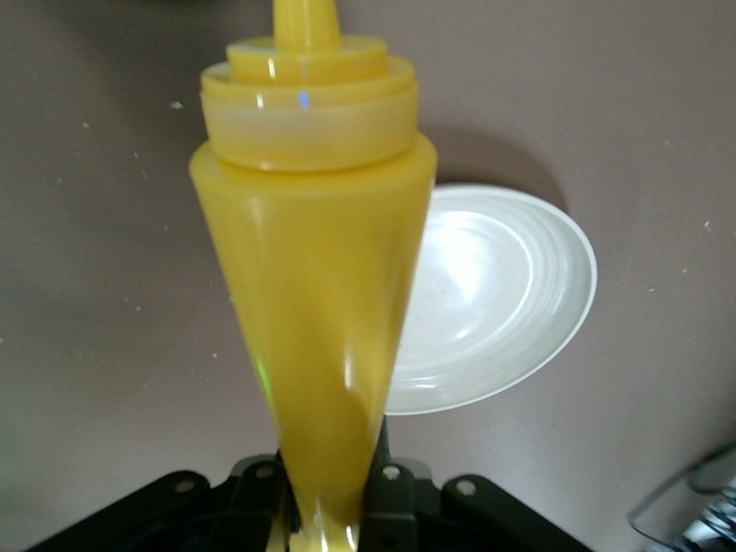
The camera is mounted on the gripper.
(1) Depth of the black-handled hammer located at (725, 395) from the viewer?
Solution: There isn't a black-handled hammer in this view.
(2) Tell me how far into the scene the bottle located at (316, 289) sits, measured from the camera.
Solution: Maybe 8.8 cm.
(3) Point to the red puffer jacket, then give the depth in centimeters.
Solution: I can't see the red puffer jacket here.
